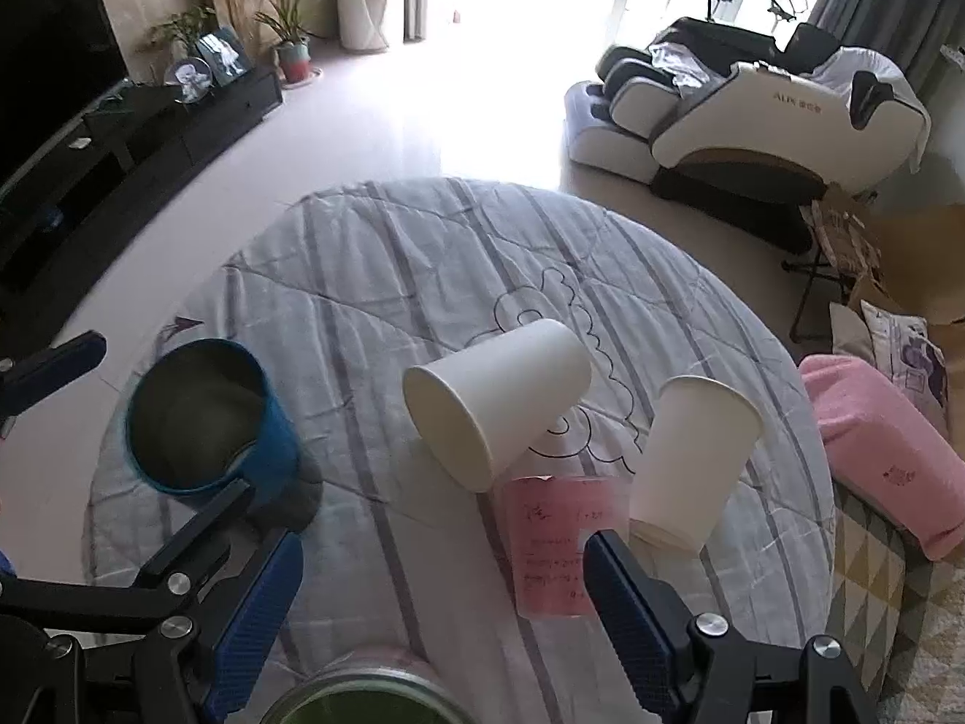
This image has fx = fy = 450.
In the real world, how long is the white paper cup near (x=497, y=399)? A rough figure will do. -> About 10 centimeters
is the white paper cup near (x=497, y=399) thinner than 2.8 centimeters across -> No
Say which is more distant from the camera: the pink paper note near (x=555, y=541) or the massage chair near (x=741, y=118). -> The massage chair
